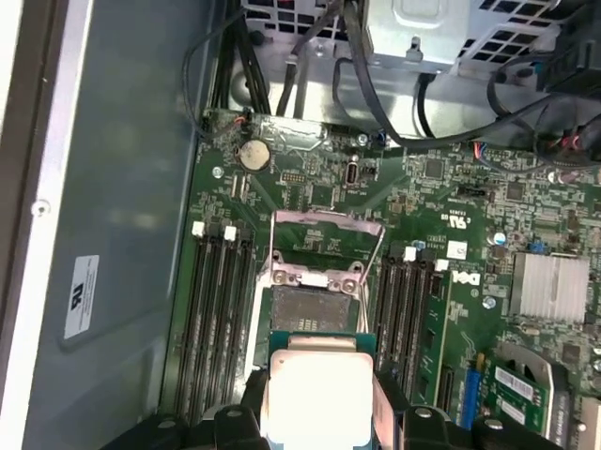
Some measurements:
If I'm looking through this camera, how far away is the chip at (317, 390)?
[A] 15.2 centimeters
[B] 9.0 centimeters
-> [A] 15.2 centimeters
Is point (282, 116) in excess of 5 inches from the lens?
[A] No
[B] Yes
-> [B] Yes
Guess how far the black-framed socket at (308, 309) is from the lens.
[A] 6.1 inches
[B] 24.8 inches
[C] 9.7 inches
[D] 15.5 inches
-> [C] 9.7 inches
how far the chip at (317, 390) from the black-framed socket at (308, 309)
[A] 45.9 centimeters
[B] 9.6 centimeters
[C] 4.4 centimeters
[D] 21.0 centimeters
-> [B] 9.6 centimeters
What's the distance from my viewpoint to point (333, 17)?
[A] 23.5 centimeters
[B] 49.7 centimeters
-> [A] 23.5 centimeters
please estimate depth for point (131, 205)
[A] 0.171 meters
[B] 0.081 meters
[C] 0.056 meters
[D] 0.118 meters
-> [A] 0.171 meters
